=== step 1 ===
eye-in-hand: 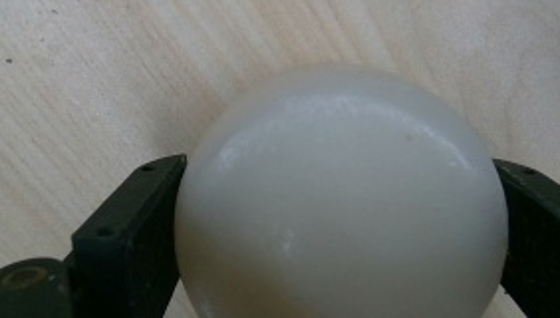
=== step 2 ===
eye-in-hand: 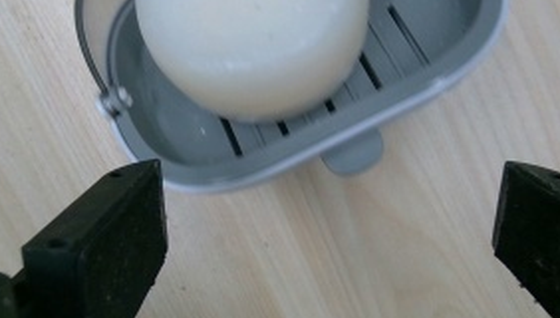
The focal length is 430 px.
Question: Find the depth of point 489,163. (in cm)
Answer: 19.0 cm

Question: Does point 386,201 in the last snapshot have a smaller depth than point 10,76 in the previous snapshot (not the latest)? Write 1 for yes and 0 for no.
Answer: 0

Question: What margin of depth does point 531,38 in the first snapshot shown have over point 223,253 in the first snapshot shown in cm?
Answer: 2.4 cm

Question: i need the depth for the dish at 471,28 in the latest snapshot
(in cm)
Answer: 16.8 cm

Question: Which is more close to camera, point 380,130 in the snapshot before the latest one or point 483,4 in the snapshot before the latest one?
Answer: point 380,130 in the snapshot before the latest one

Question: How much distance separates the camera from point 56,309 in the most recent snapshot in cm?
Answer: 6.5 cm

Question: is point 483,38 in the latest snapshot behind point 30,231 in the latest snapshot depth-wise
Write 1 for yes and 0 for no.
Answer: 0

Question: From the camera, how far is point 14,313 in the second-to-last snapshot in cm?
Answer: 5.8 cm

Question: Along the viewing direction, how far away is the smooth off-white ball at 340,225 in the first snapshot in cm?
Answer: 7.7 cm

